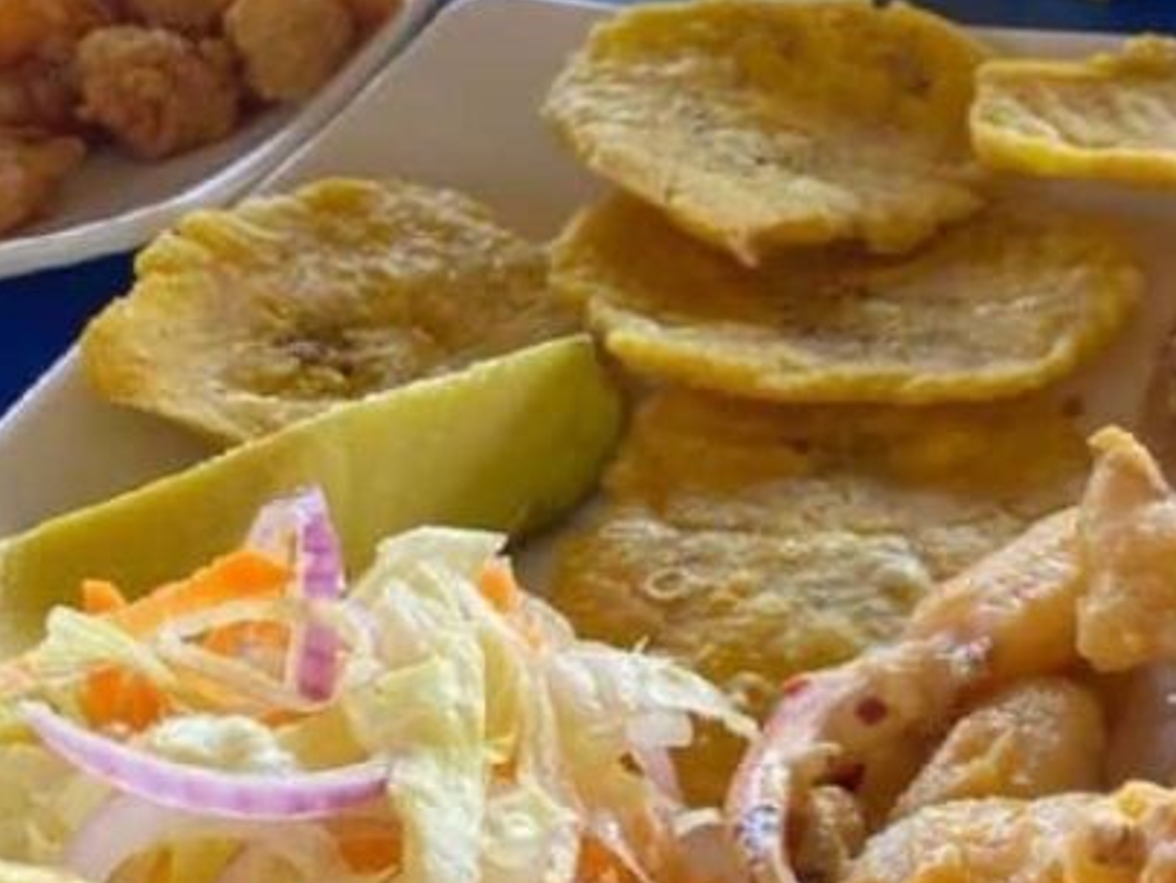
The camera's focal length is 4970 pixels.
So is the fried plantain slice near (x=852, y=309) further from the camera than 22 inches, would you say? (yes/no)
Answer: Yes.
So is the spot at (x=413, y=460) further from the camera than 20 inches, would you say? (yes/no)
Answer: Yes.
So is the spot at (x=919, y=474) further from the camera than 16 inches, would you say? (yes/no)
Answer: Yes.
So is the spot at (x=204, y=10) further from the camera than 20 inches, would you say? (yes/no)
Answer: Yes.
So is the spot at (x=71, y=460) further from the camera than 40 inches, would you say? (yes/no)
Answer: No.
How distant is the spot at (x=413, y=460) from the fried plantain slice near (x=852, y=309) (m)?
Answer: That's roughly 0.085 metres.
